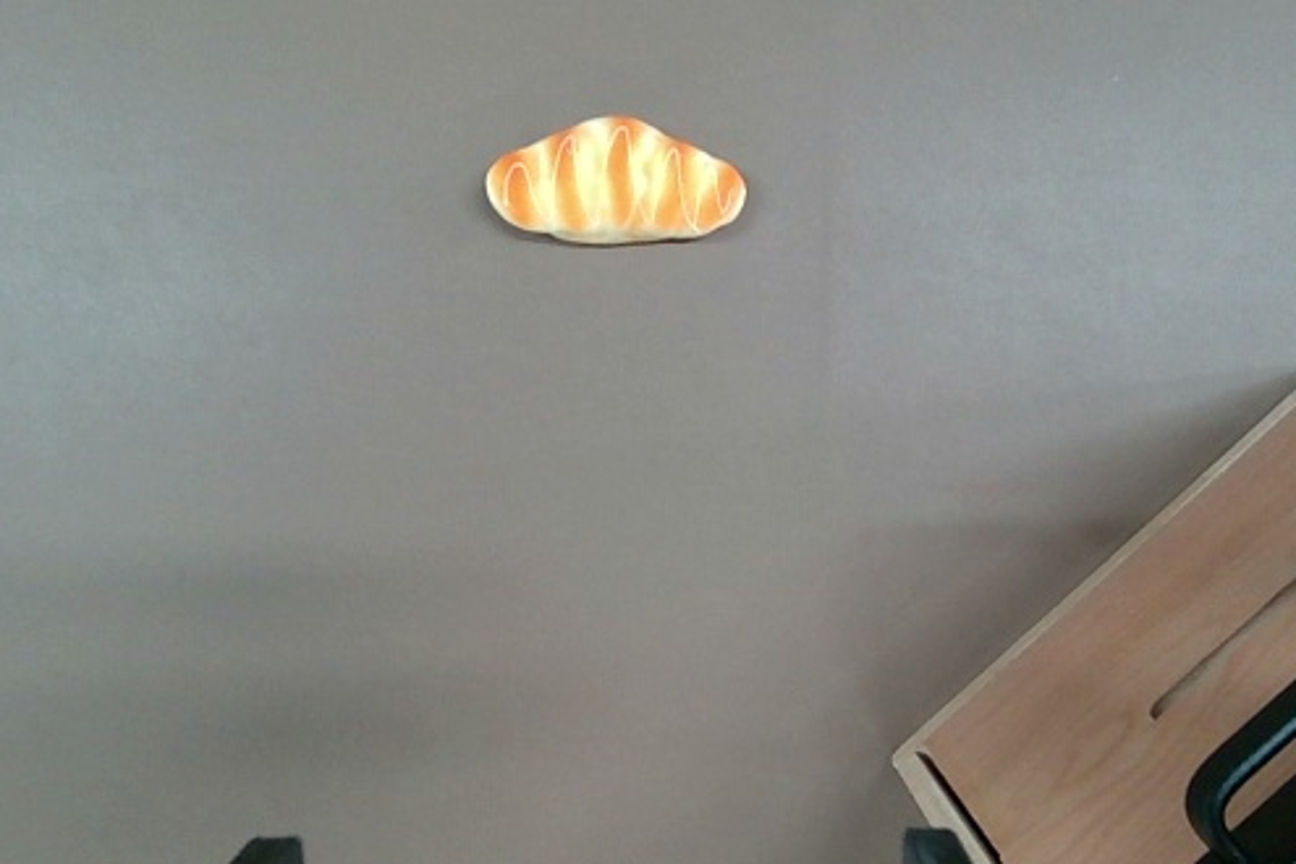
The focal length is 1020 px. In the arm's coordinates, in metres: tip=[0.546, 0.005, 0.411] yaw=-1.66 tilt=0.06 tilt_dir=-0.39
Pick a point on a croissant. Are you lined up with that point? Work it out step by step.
Croissant: at (608, 179)
Where the gripper would land: (632, 495)
Offset right in the image ≈ -0.009 m
Offset up in the image ≈ 0.166 m
Image right, in the arm's axes = (cos(yaw), sin(yaw)) = (cos(-1.66), sin(-1.66)) = (-0.089, -0.996)
Image up, in the arm's axes = (-sin(yaw), cos(yaw)) = (0.996, -0.089)
Move = offset right × image right + offset up × image up = -0.009 × (-0.089, -0.996) + 0.166 × (0.996, -0.089) = (0.166, -0.006) m
Goal = tip + move = (0.546, 0.005) + (0.166, -0.006) = (0.712, -0.001) m
Length of the move = √(0.166² + (-0.006)²) = 0.166 m
Lined up (within 0.02 m)? 0.166 ≥ 0.02, so no
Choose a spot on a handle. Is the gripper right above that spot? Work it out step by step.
Handle: at (1250, 860)
Where the gripper would land: (632, 495)
Offset right in the image ≈ 0.194 m
Offset up in the image ≈ -0.084 m
Image right, in the arm's axes = (cos(yaw), sin(yaw)) = (cos(-1.66), sin(-1.66)) = (-0.089, -0.996)
Image up, in the arm's axes = (-sin(yaw), cos(yaw)) = (0.996, -0.089)
Move = offset right × image right + offset up × image up = 0.194 × (-0.089, -0.996) + (-0.084) × (0.996, -0.089) = (-0.101, -0.186) m
Goal = tip + move = (0.546, 0.005) + (-0.101, -0.186) = (0.445, -0.181) m
Length of the move = √((-0.101)² + (-0.186)²) = 0.212 m
Lined up (within 0.02 m)? 0.212 ≥ 0.02, so no
